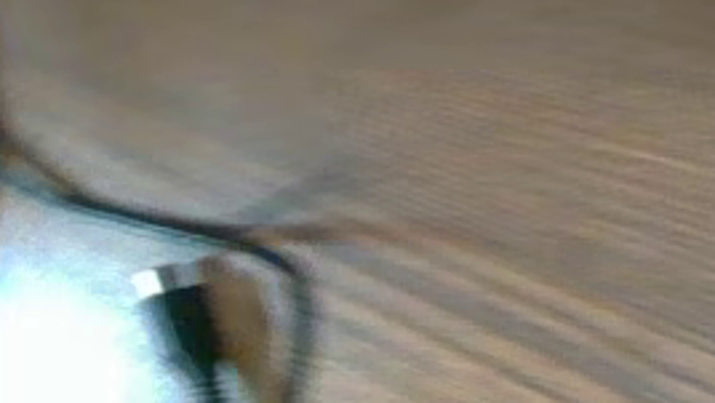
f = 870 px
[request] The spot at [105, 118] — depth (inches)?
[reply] 12.4 in
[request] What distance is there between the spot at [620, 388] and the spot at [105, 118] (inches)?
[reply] 7.9 in
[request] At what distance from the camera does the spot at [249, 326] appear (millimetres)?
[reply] 282 mm
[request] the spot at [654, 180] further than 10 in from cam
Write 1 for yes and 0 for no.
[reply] 0
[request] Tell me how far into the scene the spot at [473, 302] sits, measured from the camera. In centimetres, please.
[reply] 24.3 cm
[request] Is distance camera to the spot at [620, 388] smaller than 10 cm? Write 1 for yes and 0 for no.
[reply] 0
